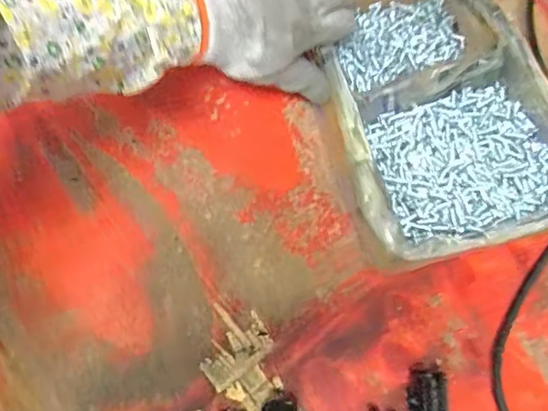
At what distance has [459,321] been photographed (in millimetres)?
444

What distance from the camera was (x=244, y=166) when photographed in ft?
1.557

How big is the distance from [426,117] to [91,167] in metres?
0.298

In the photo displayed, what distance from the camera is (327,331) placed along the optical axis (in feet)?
1.437

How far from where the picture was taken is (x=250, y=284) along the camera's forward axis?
1.467 feet

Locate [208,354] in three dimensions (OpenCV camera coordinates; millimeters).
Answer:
(-53, 118, 432)

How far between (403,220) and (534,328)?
13.4 cm

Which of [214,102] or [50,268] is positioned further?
[214,102]

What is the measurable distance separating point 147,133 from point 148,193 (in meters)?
0.058

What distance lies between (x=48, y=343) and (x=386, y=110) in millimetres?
340

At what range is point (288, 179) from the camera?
47.1cm

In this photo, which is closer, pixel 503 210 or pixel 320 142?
pixel 503 210

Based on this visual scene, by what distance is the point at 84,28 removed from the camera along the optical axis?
0.310m

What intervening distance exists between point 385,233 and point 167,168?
19.9cm

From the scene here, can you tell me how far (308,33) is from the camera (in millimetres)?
431

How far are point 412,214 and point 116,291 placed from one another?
0.250 meters

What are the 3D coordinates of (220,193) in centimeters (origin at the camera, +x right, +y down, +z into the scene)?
(-4.7, -1.1, 46.7)

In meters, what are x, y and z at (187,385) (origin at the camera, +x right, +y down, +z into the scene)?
(-0.068, 0.140, 0.425)

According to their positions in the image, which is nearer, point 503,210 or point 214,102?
point 503,210

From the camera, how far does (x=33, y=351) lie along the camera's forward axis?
1.397 feet

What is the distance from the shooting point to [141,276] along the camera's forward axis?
17.44 inches
